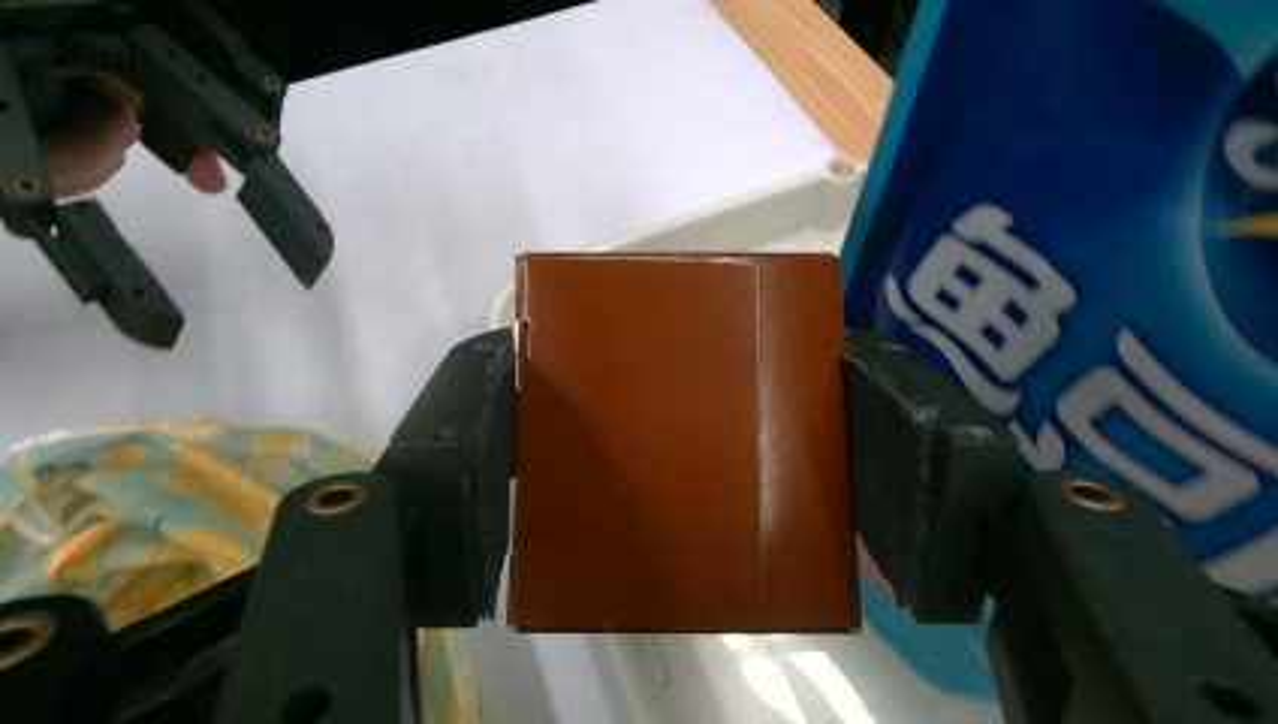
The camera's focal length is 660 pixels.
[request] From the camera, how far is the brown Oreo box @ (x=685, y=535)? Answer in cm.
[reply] 9.1
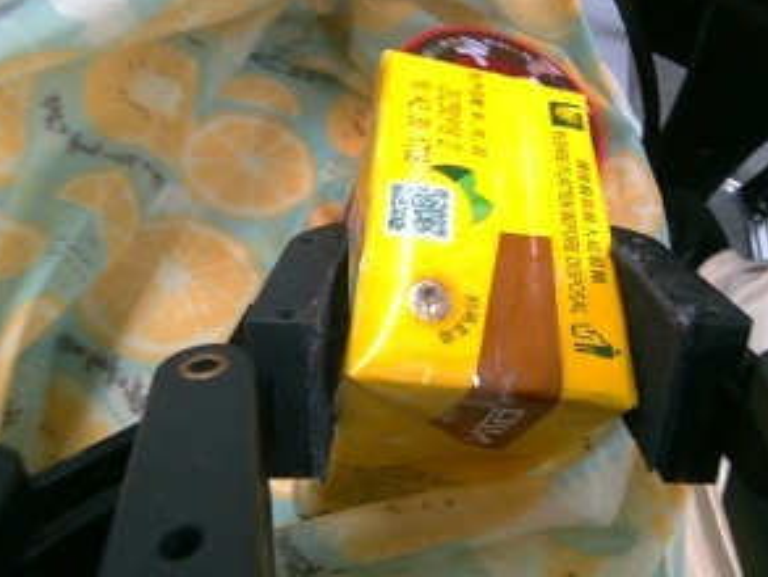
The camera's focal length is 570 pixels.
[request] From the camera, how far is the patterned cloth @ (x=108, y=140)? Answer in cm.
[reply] 16.1
